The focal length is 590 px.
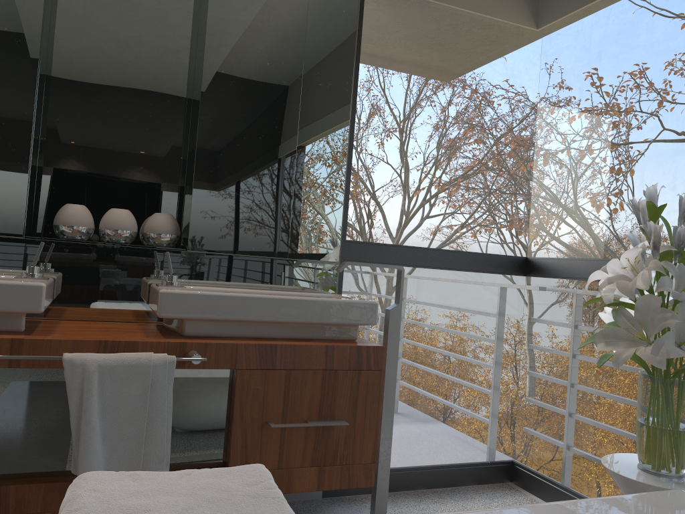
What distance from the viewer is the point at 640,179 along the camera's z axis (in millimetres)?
4539

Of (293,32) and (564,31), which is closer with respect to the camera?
(293,32)

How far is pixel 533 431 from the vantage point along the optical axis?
7.14 metres

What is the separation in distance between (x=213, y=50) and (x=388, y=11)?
642 centimetres

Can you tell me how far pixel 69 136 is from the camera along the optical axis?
2282 mm

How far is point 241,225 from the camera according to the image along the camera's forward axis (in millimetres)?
2299

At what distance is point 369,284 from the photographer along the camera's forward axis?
861cm

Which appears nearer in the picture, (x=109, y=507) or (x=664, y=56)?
(x=109, y=507)

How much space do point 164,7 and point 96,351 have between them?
4.81 feet

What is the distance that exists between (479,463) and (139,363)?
1777mm

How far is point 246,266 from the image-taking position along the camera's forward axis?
2326mm

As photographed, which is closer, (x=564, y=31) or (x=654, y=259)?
(x=654, y=259)

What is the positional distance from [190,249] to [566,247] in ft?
45.9

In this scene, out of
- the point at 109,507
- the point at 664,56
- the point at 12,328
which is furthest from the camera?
the point at 664,56

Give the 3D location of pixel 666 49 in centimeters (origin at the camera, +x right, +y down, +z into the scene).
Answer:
(241, -150, 441)

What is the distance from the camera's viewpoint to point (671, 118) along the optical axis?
169 inches

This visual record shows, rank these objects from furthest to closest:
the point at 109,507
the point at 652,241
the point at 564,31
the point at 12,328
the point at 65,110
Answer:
1. the point at 564,31
2. the point at 65,110
3. the point at 12,328
4. the point at 652,241
5. the point at 109,507

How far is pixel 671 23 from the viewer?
448 centimetres

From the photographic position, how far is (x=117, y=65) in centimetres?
235

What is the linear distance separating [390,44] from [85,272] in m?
7.08

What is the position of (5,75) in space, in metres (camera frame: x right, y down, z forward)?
(-1.13, -0.59, 1.99)

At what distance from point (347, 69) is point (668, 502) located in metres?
1.90

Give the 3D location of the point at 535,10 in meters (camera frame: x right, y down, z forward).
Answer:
(0.93, -1.16, 2.86)
